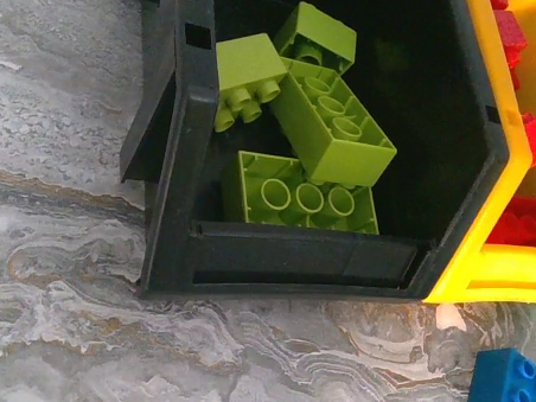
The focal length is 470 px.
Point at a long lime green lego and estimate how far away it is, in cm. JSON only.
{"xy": [340, 145], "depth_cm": 17.4}
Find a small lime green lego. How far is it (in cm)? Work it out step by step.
Position in the image: (251, 68)
Opposite edges: (250, 122), (251, 36)
Span in the image = sqrt((251 - 250)^2 + (122 - 36)^2) = 86 px
Actual span ≈ 3.3 cm
Depth = focal length * actual span / span in the image = 470 * 3.3 / 86 = 18.0 cm
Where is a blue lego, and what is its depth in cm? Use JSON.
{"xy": [509, 393], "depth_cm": 21.8}
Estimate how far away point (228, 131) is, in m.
0.21
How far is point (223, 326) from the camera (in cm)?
18.5
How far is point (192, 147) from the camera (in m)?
0.12
